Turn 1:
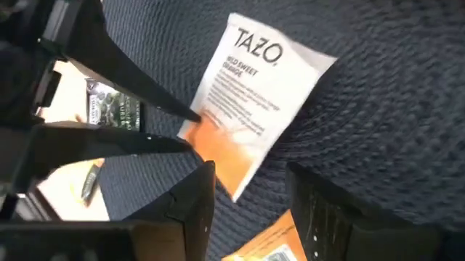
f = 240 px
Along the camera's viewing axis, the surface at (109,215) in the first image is 8 inches out.
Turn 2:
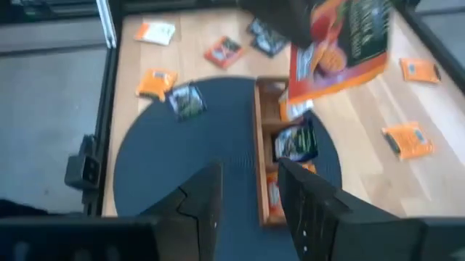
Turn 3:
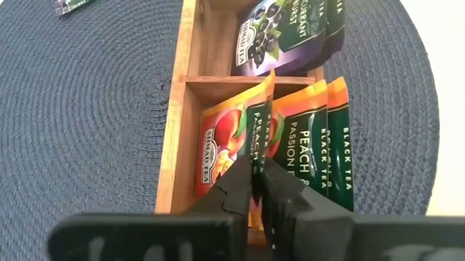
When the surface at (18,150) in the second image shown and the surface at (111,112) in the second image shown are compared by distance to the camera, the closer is the surface at (111,112) in the second image shown.
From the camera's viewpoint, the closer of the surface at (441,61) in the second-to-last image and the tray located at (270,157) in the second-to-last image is the tray located at (270,157) in the second-to-last image.
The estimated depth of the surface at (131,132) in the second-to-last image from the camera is 17 inches.
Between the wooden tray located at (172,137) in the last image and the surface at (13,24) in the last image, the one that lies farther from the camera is the surface at (13,24) in the last image.
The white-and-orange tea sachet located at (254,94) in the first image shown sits 5 inches from the camera.
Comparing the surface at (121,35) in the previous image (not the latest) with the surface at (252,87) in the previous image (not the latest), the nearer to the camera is the surface at (252,87) in the previous image (not the latest).
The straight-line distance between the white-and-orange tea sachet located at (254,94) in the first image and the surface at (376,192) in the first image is 3 inches.
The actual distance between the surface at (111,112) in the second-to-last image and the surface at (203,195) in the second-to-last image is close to 18 inches.
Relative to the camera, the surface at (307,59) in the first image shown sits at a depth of 4 inches.
